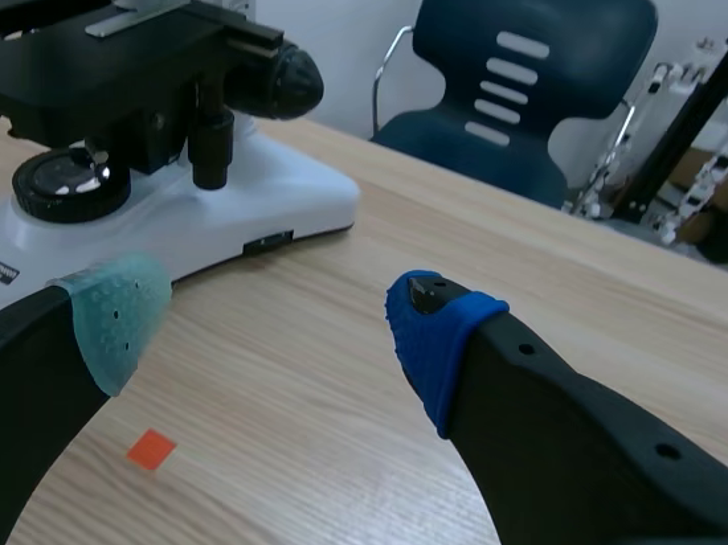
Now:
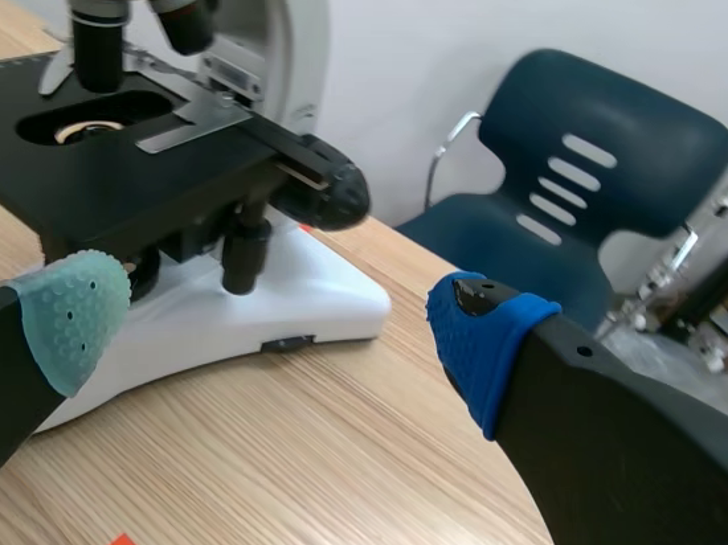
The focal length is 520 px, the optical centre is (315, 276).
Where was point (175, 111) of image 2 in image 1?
[114, 3]
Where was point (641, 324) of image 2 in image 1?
[596, 212]
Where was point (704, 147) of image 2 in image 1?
[630, 22]
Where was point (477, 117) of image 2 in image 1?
[409, 30]
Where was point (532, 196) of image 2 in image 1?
[476, 101]
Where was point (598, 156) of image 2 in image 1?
[533, 49]
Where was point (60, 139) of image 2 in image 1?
[5, 41]
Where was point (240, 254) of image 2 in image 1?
[206, 148]
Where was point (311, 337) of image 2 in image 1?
[290, 233]
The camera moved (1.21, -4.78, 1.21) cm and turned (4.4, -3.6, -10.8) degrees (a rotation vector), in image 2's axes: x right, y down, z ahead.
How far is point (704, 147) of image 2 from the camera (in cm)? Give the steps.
Match in image 1: (630, 22)
Lens distortion: too large to triangulate
Estimated depth ≈ 93.2 cm
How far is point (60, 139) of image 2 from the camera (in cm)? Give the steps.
Match in image 1: (5, 41)
Lens distortion: small
Corrected for the turn = (5, 41) rotated by (-4.4, 3.6, 10.8) degrees = (99, 47)
Parallax in y = 47 − 139 = -92 px
Pixels from centre = 47 − 276 = -229 px
Depth = (focal length × move down − pixels from centre × move ahead) / parallax = (520 × (-4.78) − (-229) × 1.21) / (-92) = (-2485.6 − (-277.09)) / (-92) = -2208.51 / (-92) = 24.0 cm
